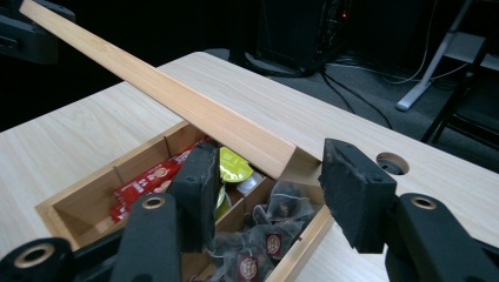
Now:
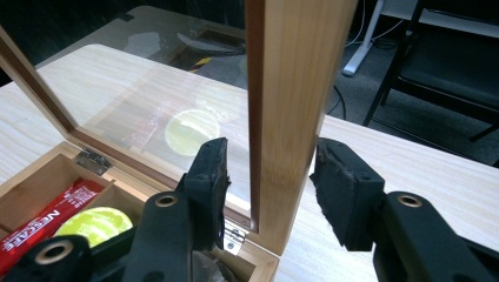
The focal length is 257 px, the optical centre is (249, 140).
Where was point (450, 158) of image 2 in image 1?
[487, 173]
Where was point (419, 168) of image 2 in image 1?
[457, 175]
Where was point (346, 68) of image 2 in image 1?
[400, 103]
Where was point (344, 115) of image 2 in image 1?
hidden
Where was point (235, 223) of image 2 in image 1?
hidden
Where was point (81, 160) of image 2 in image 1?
hidden
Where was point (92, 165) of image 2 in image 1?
hidden
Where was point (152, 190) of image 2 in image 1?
hidden
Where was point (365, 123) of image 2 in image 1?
hidden
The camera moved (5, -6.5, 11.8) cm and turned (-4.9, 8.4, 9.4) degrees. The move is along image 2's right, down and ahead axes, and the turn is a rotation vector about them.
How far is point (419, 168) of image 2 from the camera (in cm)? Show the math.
Same point in image 1: (457, 175)
Lens distortion: small
With the camera's turn undone = (457, 175) rotated by (4.9, -8.4, -9.4) degrees = (401, 123)
Shift in y = 123 - 168 = -45 px
Pixels from centre = 123 - 140 = -17 px
Depth = (focal length × move down - pixels from centre × move ahead) / shift = (257 × (-6.5) - (-17) × 11.8) / (-45) = (-1670.5 - (-200.6)) / (-45) = -1469.9 / (-45) = 32.7 cm
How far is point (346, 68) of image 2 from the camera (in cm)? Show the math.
Same point in image 1: (400, 103)
Lens distortion: small
With the camera's turn undone = (400, 103) rotated by (4.9, -8.4, -9.4) degrees = (346, 63)
Shift in y = 63 - 68 = -5 px, too small to triangulate
Estimated depth ≈ 156.3 cm
